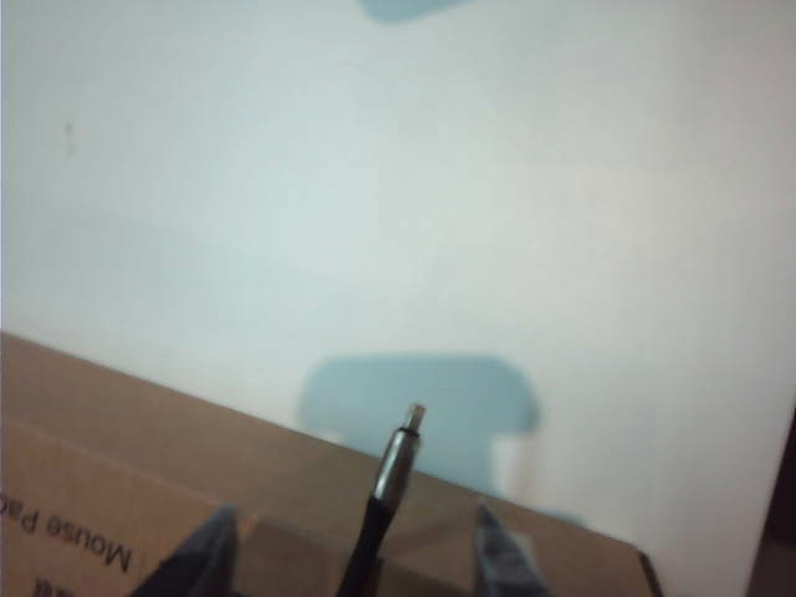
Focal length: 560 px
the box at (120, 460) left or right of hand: Left.
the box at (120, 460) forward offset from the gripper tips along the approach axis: 0.053 m.
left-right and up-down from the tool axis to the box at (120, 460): Left 0.073 m, then down 0.038 m.
